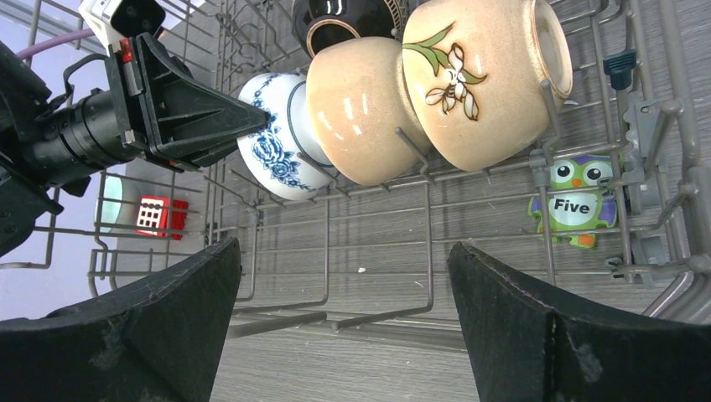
The blue-and-white bowl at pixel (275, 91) sideways from the fingers: how far?
a: right: 5.9 cm b: left: 5.9 cm
=> b
Tell me which way, left or right, the TCP should go for the flower at pixel (450, 94).
a: left b: right
=> b
the depth at the flower at pixel (450, 94)?
a: 19.8 cm b: 10.2 cm
=> a
Approach-axis distance from fingertips to the blue-and-white bowl, please.
a: 6.9 cm b: 18.4 cm c: 11.2 cm
=> b
